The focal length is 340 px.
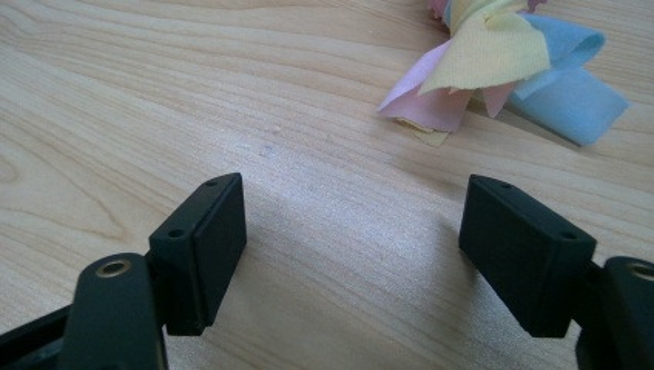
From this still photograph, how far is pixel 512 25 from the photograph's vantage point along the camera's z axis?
100mm

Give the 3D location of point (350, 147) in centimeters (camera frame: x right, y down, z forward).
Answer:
(0.9, -1.4, 12.2)

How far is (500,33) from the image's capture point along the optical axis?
0.325ft

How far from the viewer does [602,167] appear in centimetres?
11.8

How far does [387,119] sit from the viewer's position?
0.128m

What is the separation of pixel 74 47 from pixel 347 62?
121 mm

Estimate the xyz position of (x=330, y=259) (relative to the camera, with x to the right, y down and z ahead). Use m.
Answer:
(0.001, 0.023, 0.102)

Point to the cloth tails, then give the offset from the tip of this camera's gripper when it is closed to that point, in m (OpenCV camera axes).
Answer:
(502, 70), offset (0.038, -0.037, -0.023)

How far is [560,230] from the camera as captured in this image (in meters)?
0.061

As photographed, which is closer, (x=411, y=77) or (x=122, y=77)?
(x=411, y=77)

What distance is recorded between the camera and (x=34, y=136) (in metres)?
0.124

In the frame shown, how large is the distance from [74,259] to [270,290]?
61mm

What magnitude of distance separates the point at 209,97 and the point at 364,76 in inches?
2.51

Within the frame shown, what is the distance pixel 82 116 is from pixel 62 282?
0.214ft

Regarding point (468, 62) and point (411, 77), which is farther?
point (411, 77)

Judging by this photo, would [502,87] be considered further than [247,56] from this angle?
No

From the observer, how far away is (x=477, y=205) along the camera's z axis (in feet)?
0.274

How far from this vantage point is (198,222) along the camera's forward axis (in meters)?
0.062
